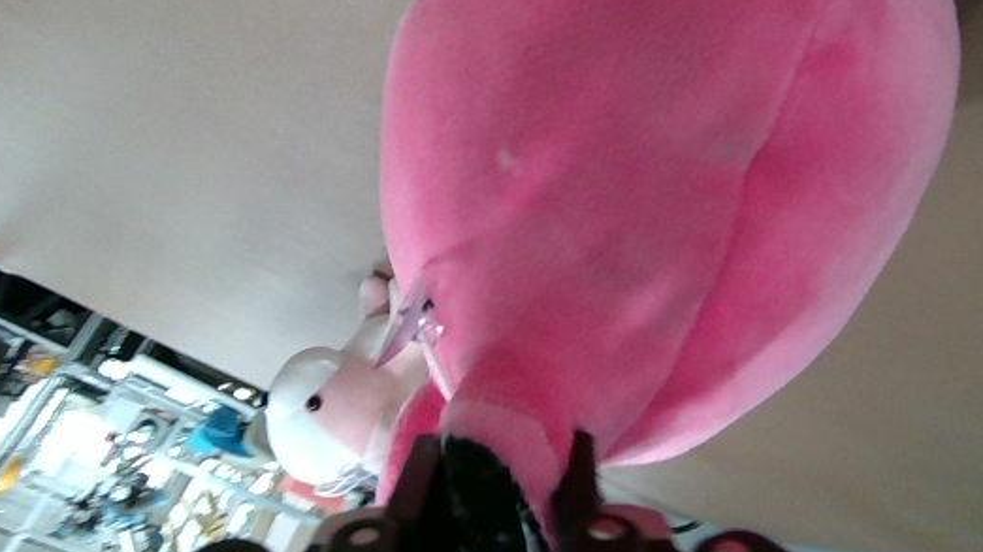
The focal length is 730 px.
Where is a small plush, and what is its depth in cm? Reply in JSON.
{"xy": [669, 98], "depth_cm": 13.3}
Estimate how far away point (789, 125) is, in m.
0.14
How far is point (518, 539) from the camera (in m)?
0.12
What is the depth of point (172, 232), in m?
0.79
